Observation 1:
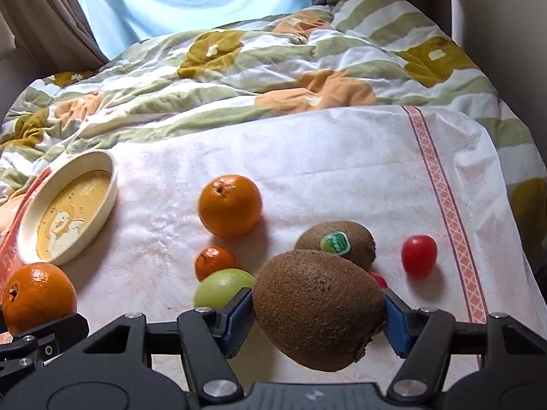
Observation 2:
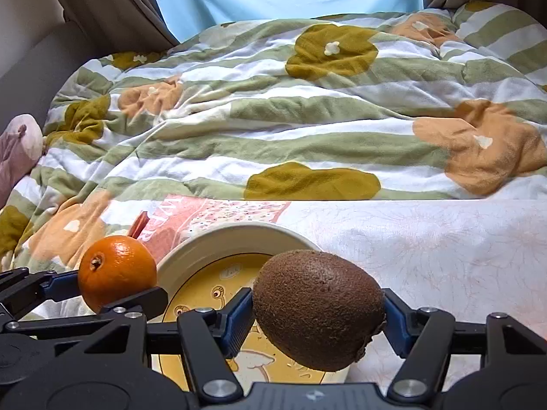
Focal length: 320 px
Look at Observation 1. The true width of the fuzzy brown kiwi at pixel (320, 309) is 2.0 inches.
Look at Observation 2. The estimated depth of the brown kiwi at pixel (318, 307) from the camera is 4.3 inches.
